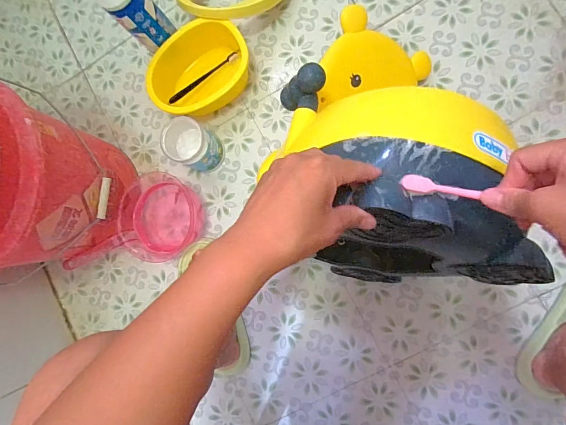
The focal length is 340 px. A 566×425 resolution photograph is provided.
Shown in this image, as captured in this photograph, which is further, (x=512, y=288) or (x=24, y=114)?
(x=512, y=288)

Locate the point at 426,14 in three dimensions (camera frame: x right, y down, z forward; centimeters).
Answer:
(29.2, -40.4, 68.5)

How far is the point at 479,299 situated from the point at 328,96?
0.47m

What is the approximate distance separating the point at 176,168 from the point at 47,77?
16.45 inches

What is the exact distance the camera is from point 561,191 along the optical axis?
0.690ft

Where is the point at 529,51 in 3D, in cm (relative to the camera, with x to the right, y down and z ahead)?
(47.7, -31.1, 65.1)

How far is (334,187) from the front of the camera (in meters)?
0.24

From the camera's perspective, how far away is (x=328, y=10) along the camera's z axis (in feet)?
2.35

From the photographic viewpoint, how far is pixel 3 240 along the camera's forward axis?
0.46 metres

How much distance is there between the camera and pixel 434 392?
644 millimetres

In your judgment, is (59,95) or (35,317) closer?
(35,317)

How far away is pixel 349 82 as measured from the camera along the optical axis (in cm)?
57.9

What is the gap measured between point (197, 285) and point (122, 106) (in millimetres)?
704

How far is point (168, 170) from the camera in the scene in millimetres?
763

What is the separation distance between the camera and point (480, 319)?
636 mm

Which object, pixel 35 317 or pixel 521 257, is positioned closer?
pixel 521 257

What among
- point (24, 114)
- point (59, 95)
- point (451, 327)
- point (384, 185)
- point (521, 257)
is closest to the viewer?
point (384, 185)

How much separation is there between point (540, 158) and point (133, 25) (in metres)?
0.65

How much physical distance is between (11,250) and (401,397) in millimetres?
711

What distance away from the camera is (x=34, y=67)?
828 mm

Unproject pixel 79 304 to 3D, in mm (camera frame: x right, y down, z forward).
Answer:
(-475, 215, 785)

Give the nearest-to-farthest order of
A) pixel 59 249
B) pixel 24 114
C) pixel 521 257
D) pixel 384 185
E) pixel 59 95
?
1. pixel 384 185
2. pixel 521 257
3. pixel 24 114
4. pixel 59 249
5. pixel 59 95

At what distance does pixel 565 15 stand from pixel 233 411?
1033mm
